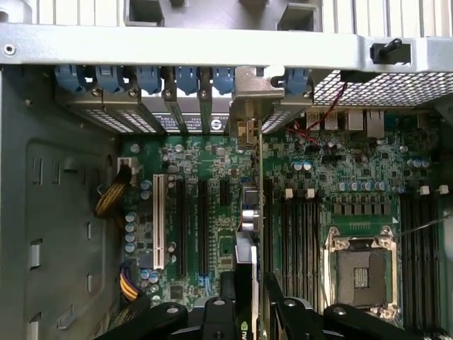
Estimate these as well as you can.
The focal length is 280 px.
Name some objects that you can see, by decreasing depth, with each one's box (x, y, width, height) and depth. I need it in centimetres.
- green motherboard: [121, 115, 320, 195]; 27.6 cm
- red wire: [287, 83, 61, 61]; 27.5 cm
- black cable bundle: [108, 295, 43, 36]; 19.9 cm
- black cable bundle: [94, 164, 38, 53]; 19.6 cm

